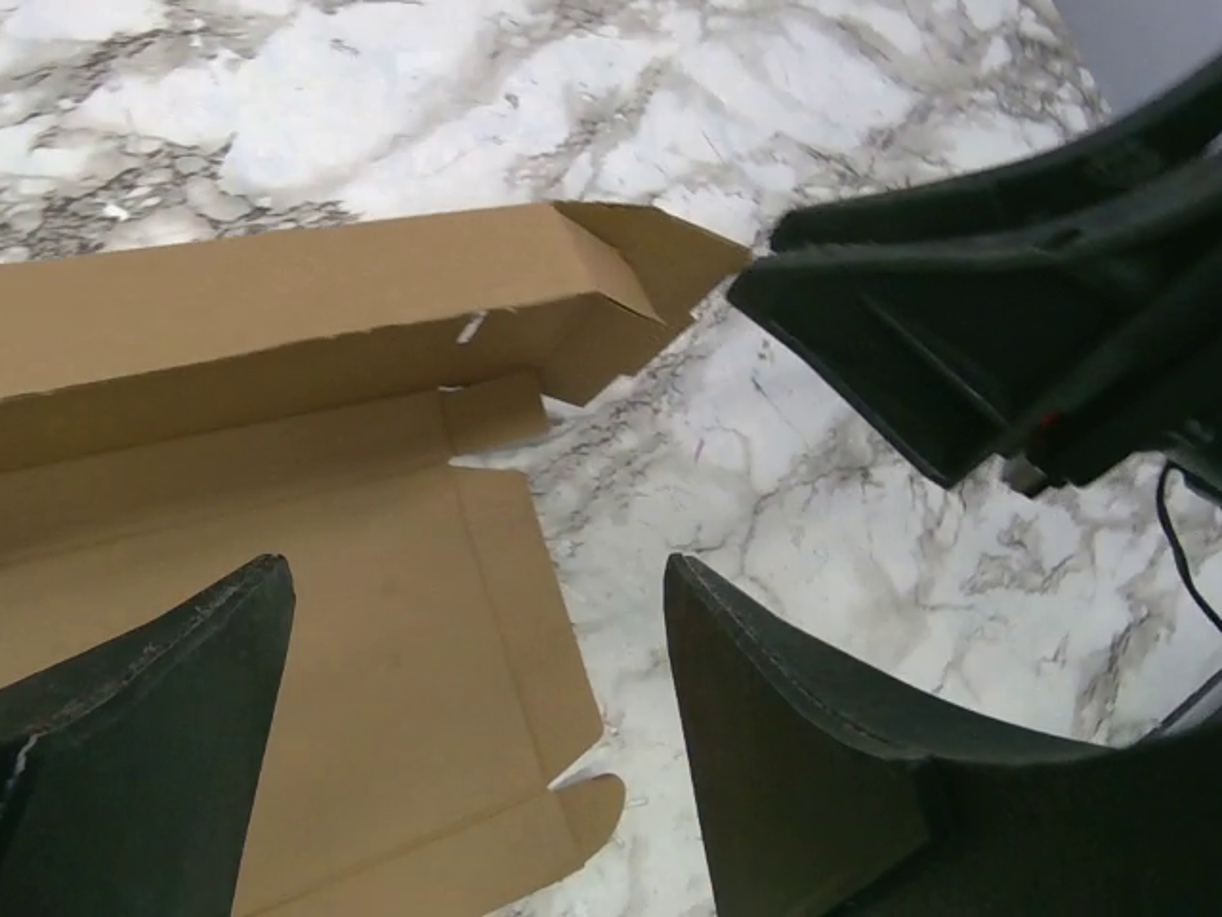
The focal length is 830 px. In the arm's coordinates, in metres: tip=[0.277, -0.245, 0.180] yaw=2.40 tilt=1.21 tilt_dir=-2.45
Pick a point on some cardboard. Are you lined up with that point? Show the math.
Cardboard: pixel (16, 440)
Going straight down, the gripper lands at: (329, 654)
Error right in the image ≈ -0.102 m
Error up in the image ≈ 0.057 m
Image right, in the arm's axes = (cos(yaw), sin(yaw)) = (cos(2.40), sin(2.40)) = (-0.737, 0.675)
Image up, in the arm's axes = (-sin(yaw), cos(yaw)) = (-0.675, -0.737)
Move = error right · image right + error up · image up = -0.102 · (-0.737, 0.675) + 0.057 · (-0.675, -0.737) = (0.037, -0.111) m
Target = tip + move = (0.277, -0.245) + (0.037, -0.111) = (0.314, -0.356) m
Distance to move = √(0.037² + (-0.111)²) = 0.117 m
Lined up (within 0.02 m)? 0.117 ≥ 0.02, so no
